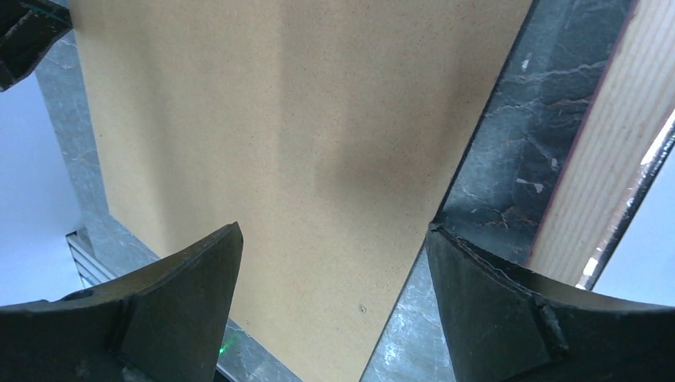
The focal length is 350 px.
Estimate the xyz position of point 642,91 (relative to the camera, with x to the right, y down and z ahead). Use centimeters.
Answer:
(8.8, -2.9, 9.8)

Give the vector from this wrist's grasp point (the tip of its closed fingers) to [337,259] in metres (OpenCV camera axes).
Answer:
(0.003, 0.021, 0.047)

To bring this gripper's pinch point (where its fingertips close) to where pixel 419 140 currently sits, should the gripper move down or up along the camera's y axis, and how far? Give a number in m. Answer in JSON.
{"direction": "up", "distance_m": 0.038}

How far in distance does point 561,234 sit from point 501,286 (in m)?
0.06

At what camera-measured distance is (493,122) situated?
0.12m

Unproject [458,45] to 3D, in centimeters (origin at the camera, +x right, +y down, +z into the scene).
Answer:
(4.3, -5.2, 12.1)

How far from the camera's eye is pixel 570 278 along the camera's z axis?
0.13 m

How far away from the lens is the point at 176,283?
0.289ft

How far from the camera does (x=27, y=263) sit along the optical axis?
1.582 feet

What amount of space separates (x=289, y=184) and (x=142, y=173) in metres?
0.17

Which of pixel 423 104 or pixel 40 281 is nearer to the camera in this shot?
pixel 423 104

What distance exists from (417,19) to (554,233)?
0.09 meters

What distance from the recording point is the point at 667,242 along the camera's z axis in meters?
0.11

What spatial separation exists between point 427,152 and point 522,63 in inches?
1.81

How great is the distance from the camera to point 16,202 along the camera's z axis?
446 mm

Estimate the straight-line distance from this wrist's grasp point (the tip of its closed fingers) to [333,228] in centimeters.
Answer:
4.0

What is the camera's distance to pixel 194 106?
0.719 ft

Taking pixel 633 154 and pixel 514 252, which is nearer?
pixel 633 154

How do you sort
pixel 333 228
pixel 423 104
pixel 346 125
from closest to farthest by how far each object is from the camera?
pixel 423 104 → pixel 346 125 → pixel 333 228

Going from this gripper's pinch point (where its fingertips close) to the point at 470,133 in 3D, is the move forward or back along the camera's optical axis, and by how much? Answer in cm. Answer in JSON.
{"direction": "back", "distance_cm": 2.0}

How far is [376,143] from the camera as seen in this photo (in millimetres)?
154

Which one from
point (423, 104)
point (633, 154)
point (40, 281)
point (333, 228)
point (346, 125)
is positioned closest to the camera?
point (633, 154)

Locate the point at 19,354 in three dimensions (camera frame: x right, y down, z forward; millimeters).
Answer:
(-45, 23, 49)

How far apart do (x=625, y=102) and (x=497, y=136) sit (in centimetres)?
3.6

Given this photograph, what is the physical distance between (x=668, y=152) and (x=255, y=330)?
0.912 feet

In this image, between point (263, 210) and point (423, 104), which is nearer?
point (423, 104)

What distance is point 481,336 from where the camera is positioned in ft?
0.30
